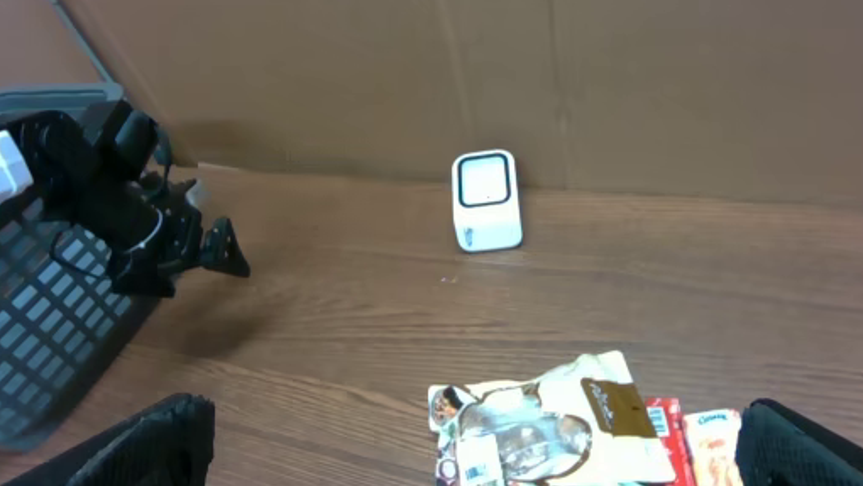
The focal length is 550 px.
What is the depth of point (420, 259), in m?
0.788
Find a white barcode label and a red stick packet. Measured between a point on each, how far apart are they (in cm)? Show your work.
White barcode label: pixel (476, 451), depth ≈ 53.0 cm
Red stick packet: pixel (664, 410), depth ≈ 55.7 cm
Difference across the image ≈ 19.4 cm
Depth difference = 55.7 - 53.0 = 2.7 cm
Distance = sqrt(difference across the image^2 + depth difference^2) = sqrt(19.4^2 + 2.7^2) = 19.6 cm
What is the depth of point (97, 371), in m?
0.722
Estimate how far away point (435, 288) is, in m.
0.742
